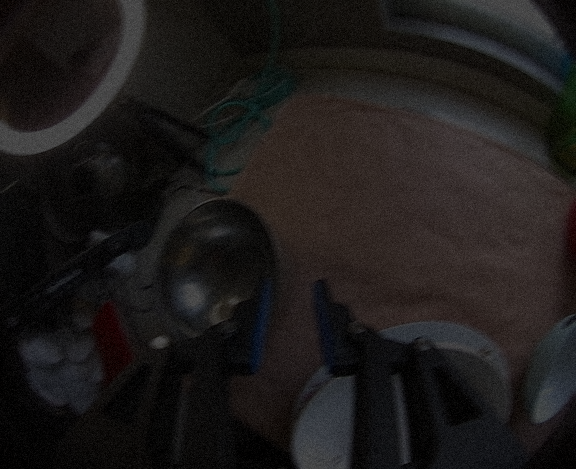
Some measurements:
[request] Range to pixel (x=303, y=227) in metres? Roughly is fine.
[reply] I'd say 0.23 metres.
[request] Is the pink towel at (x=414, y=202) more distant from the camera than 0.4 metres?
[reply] no
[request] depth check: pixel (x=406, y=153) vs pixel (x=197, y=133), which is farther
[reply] Pixel (x=197, y=133) is deeper.
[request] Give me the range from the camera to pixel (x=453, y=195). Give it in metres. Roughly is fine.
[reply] Around 0.17 metres.
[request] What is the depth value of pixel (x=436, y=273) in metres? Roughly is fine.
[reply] The camera is 0.16 metres from pixel (x=436, y=273).
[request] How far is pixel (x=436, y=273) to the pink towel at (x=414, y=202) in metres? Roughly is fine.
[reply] approx 0.07 metres
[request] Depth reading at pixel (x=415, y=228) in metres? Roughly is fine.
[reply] I'd say 0.18 metres.
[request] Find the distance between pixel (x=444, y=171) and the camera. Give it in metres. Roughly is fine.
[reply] Pixel (x=444, y=171) sits about 0.18 metres away.
